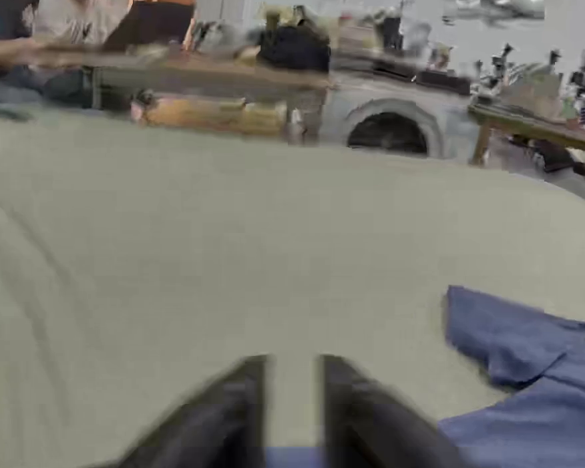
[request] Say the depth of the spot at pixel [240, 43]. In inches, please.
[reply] 50.2 in
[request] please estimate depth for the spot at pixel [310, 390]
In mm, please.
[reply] 311 mm
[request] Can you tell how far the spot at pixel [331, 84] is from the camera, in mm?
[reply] 1273 mm
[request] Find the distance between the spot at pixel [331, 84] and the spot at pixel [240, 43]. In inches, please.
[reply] 14.8 in
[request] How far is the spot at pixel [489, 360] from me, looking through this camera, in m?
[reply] 0.359 m
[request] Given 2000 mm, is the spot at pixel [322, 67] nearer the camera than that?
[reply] yes
